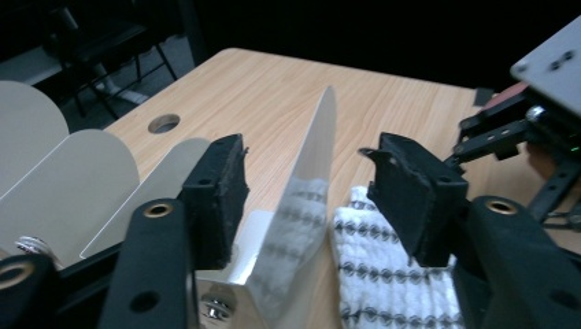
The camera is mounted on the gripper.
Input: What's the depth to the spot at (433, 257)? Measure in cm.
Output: 8.2
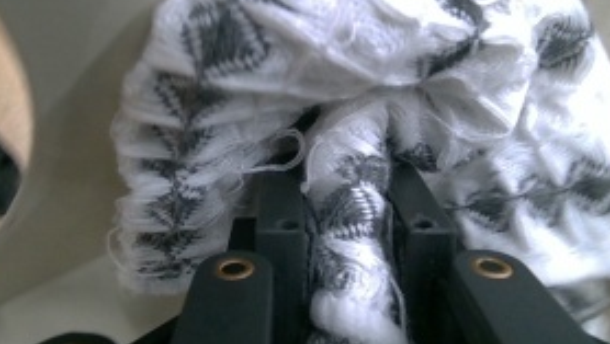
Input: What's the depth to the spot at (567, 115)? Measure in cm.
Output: 9.8
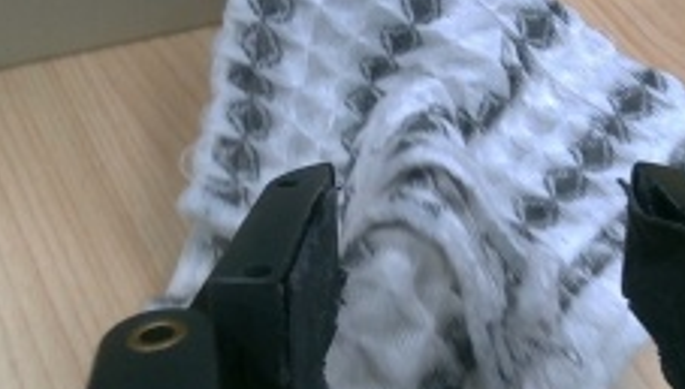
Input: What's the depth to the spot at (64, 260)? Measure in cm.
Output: 16.1
